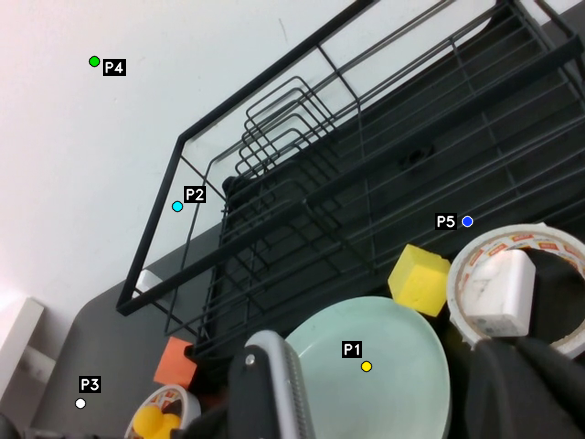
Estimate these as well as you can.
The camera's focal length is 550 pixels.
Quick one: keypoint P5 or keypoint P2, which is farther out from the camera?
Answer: keypoint P2
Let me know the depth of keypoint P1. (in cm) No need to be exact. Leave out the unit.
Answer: 44
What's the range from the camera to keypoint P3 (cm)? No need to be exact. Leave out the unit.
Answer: 72
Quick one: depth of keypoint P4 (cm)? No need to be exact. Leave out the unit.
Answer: 68
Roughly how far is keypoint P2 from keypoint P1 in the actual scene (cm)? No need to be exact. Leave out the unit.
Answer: 48
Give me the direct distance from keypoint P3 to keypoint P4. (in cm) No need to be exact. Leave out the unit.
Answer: 43
